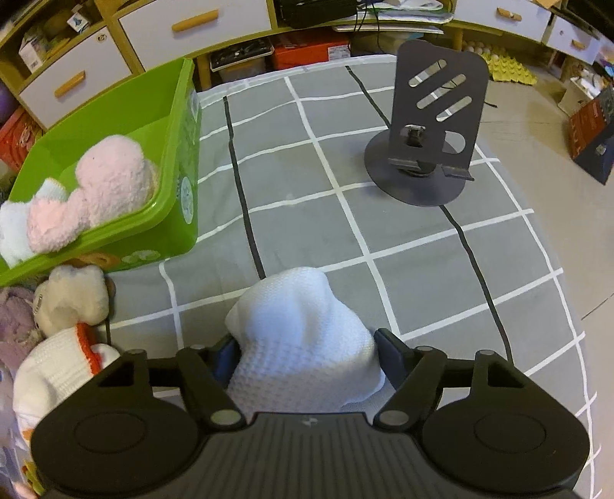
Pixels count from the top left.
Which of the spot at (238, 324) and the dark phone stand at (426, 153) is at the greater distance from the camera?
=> The dark phone stand at (426, 153)
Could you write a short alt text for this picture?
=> A black gripper reaches toward a bundled white cloth on a grey checked surface, with a green bin of soft items nearby.
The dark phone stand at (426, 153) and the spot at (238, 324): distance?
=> 14.9 cm
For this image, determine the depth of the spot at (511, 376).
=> 6.5 cm
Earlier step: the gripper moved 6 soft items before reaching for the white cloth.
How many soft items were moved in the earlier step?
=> 6 soft items
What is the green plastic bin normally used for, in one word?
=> Storage
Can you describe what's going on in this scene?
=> A black gripper is positioned around a bundled white cloth on a grey surface with white and black grid lines. A green bin holding fluffy pink and white items sits to the left, with more soft items beside it, and a dark metal stand is at the upper right. White drawers and assorted clutter fill the background.
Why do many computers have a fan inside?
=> A fan moves air through the computer to keep its parts from overheating.
